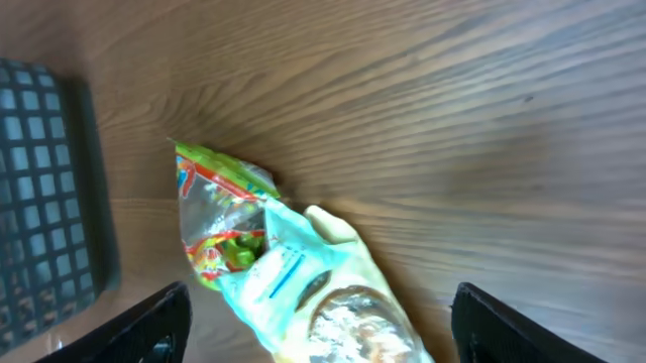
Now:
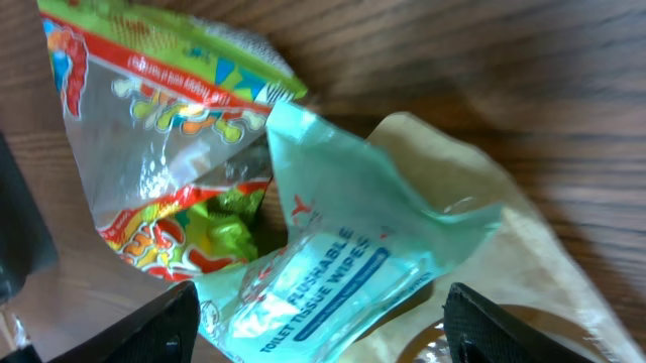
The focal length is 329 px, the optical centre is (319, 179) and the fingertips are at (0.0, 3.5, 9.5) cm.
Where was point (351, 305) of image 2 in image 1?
[288, 281]
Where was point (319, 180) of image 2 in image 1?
[279, 229]
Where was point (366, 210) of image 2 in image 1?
[299, 240]
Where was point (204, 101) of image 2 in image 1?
[242, 196]
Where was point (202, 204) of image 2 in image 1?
[234, 238]
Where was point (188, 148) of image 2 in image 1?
[232, 214]
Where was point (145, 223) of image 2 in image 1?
[205, 247]
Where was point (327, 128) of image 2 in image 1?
[285, 209]
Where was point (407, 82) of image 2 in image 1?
[321, 191]
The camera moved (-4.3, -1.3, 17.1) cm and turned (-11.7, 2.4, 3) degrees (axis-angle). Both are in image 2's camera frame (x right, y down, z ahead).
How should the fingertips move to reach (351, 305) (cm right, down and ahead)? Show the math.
Same point in image 1: (288, 281)
Lens distortion: small
With the camera's turn undone = (288, 281) rotated by (11.7, -2.4, -3) degrees = (279, 213)
Parallax in y = 213 - 305 = -92 px
Pixels from centre = 213 - 179 = 34 px
Depth = (focal length * move down - pixels from centre * move ahead) / parallax = (329 * (-1.3) - 34 * 17.1) / (-92) = (-427.7 - 581.4) / (-92) = -1009.1 / (-92) = 11.0 cm
Right of the camera = (x - centre x) * depth / focal length = (351 - 319) * 11.0 / 329 = 1.1 cm
Down from the camera = (y - centre y) * depth / focal length = (305 - 179) * 11.0 / 329 = 4.2 cm
From the fingertips = (right, down, depth) - fingertips = (1.1, 4.2, 11.0) - (0.0, 3.5, 9.5) = (1.1, 0.7, 1.5) cm
Between the fingers? maybe
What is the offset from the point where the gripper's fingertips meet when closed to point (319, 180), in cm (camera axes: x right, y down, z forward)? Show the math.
Same point in image 1: (279, 229)
Lens distortion: small
With the camera's turn undone = (279, 229) rotated by (11.7, -2.4, -3) degrees = (266, 164)
Parallax in x = 266 - 319 = -53 px
Pixels from centre = 266 - 319 = -53 px
Depth = (focal length * move right - pixels from centre * move ahead) / parallax = (329 * (-4.3) - (-53) * 17.1) / (-53) = (-1414.7 - (-906.3)) / (-53) = -508.4 / (-53) = 9.6 cm
Right of the camera = (x - centre x) * depth / focal length = (319 - 319) * 9.6 / 329 = 0.0 cm
Down from the camera = (y - centre y) * depth / focal length = (180 - 179) * 9.6 / 329 = 0.0 cm
From the fingertips = (right, down, depth) - fingertips = (0.0, 0.0, 9.6) - (0.0, 3.5, 9.5) = (0.0, -3.5, 0.1) cm
Between the fingers? no
